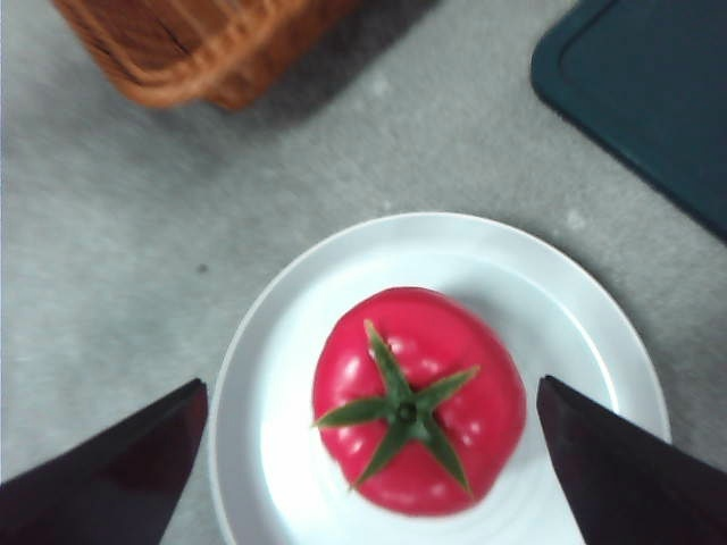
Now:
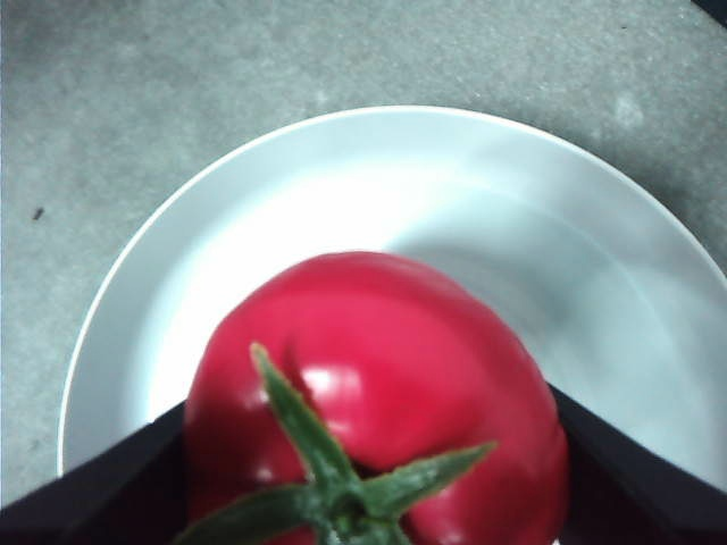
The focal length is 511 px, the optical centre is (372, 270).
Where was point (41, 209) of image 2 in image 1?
[205, 266]
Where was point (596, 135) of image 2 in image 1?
[556, 233]
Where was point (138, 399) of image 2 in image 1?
[260, 385]
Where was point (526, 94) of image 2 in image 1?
[513, 208]
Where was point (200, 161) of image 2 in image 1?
[309, 240]
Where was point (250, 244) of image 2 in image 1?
[339, 291]
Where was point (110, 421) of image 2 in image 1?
[243, 398]
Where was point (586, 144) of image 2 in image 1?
[548, 238]
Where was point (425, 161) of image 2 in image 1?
[450, 244]
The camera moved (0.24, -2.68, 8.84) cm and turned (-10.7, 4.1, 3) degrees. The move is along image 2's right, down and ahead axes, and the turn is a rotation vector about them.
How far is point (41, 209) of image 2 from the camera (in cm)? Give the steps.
Match in image 1: (205, 266)
Lens distortion: small
Corrected for the turn = (205, 266) rotated by (10.7, -4.1, -3) degrees = (157, 178)
Shift in x = 157 - 41 = 116 px
Pixels from centre = 157 - 372 = -215 px
Depth = (focal length × move right - pixels from centre × move ahead) / shift = (511 × 0.24 - (-215) × 8.84) / 116 = (122.64 - (-1900.6)) / 116 = 2023.24 / 116 = 17.4 cm
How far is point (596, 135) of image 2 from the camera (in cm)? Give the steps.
Match in image 1: (556, 233)
Lens distortion: small
Corrected for the turn = (556, 233) rotated by (10.7, -4.1, -3) degrees = (516, 128)
Shift in x = 516 - 596 = -80 px
Pixels from centre = 516 - 372 = 144 px
Depth = (focal length × move right - pixels from centre × move ahead) / shift = (511 × 0.24 - 144 × 8.84) / (-80) = (122.64 - 1272.96) / (-80) = -1150.32 / (-80) = 14.4 cm
